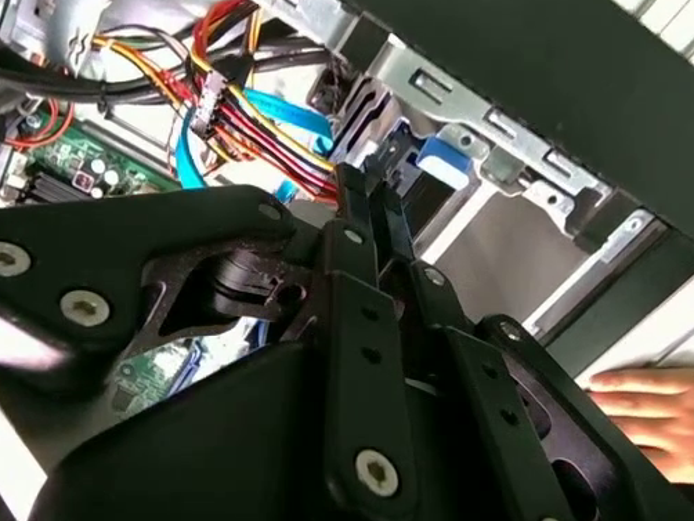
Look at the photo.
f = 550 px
Looking through the camera, pixel 344,332 is about 88 mm away.
Taking depth into account, pixel 618,217 and pixel 344,332 are 120 mm apart.
Of pixel 355,149 and pixel 365,31, the one with the larger depth is pixel 355,149.
The depth at pixel 649,485 is 95 mm.
Pixel 618,217 sits 170 mm from the camera.
In this image, the depth of pixel 571,286 is roughly 184 mm.
The camera is separated from pixel 367,484 by 64 mm.
